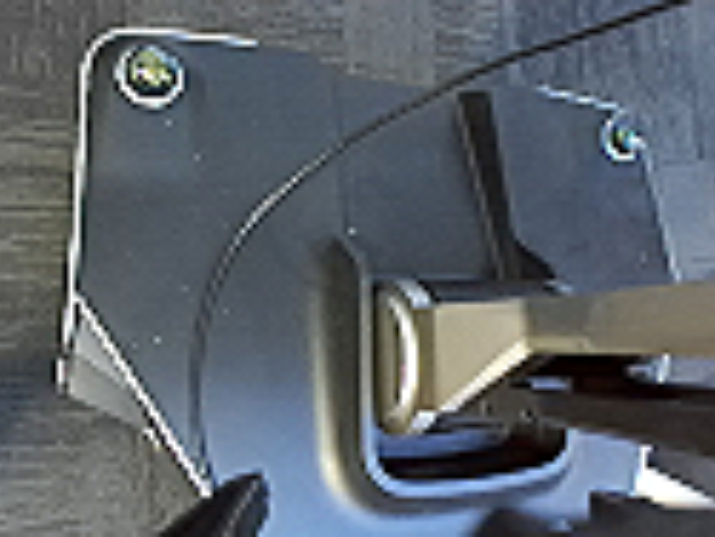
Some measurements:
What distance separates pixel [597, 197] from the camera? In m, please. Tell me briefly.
The range from the camera to pixel [597, 197] is 0.640m.
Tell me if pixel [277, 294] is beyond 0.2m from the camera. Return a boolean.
True
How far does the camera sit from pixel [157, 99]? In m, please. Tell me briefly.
The z-distance from the camera to pixel [157, 99] is 0.439m.
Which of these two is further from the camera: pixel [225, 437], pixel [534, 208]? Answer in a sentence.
Of the pair pixel [225, 437] and pixel [534, 208], the one farther out is pixel [534, 208].
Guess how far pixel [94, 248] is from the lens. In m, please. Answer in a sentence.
Seen from the camera, pixel [94, 248] lies at a depth of 0.397m.
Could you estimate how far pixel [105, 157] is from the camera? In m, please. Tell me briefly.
From the viewpoint of this photo, pixel [105, 157] is 0.417m away.
